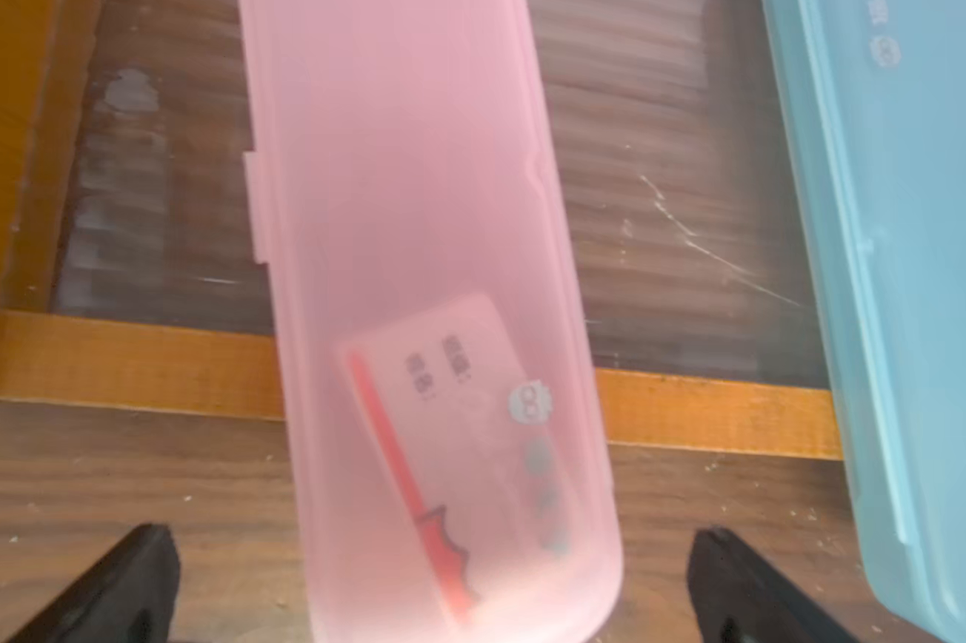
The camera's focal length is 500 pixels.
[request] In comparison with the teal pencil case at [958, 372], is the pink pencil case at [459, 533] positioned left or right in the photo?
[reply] left
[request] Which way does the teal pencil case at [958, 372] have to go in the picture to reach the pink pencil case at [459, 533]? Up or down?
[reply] down
